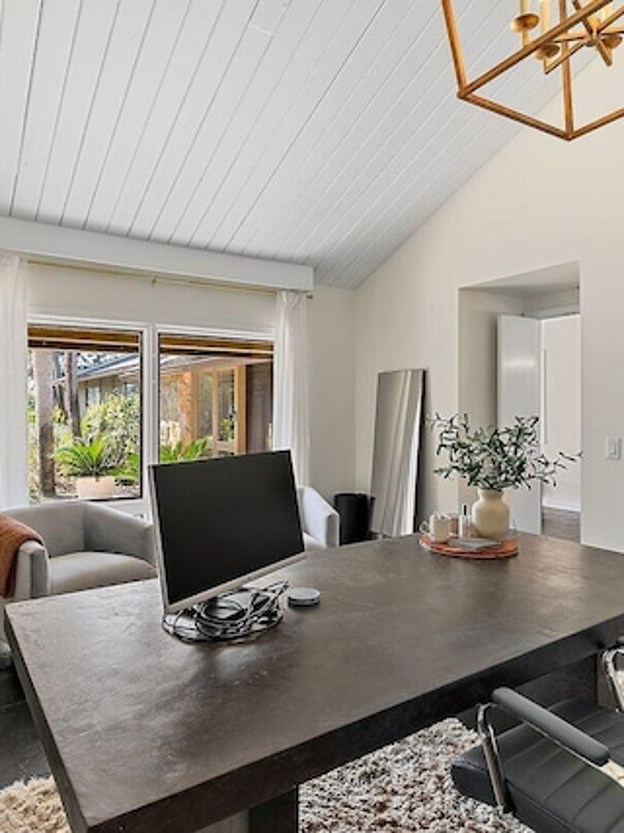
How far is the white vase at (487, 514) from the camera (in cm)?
225.4
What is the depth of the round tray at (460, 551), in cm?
215.6
